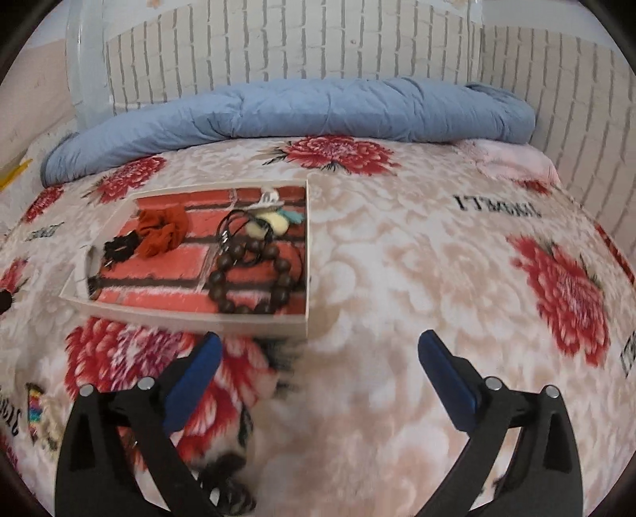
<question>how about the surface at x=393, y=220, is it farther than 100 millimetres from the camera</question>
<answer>yes</answer>
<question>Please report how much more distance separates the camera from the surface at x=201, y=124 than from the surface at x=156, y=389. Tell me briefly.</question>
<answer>498 millimetres.</answer>
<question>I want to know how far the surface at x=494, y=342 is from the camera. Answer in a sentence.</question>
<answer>I'd estimate 196 millimetres.</answer>
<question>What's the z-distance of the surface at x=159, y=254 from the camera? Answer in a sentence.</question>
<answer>The surface at x=159, y=254 sits about 281 millimetres away.</answer>
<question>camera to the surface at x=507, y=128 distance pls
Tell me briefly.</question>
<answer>Depth: 513 millimetres.</answer>
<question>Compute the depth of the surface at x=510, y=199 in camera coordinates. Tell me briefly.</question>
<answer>Close to 430 millimetres.</answer>
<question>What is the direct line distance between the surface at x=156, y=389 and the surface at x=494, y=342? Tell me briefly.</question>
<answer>276 millimetres</answer>
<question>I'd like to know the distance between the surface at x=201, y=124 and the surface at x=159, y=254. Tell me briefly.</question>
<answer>Just about 485 millimetres.</answer>
